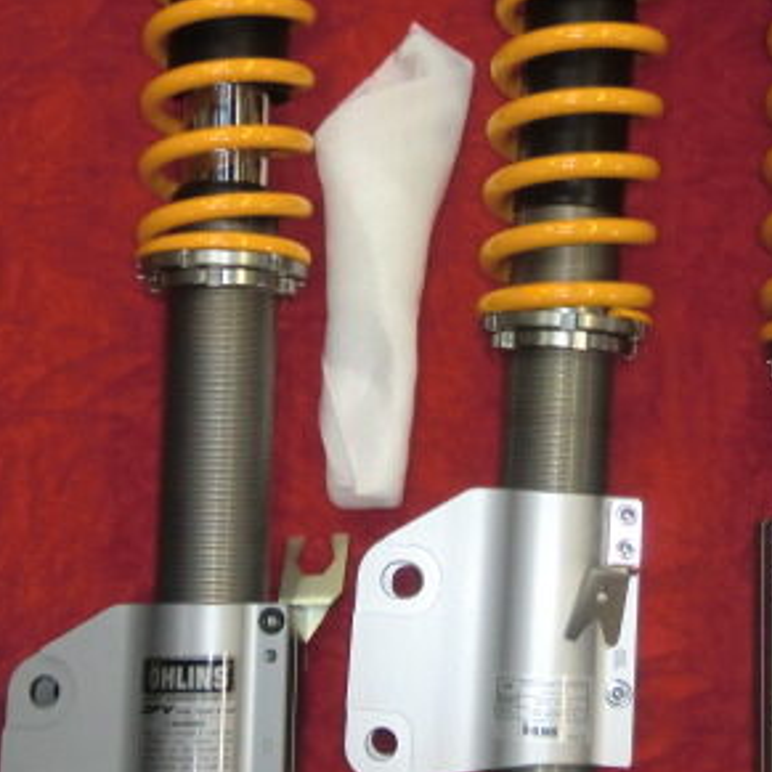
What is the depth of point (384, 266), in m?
0.894
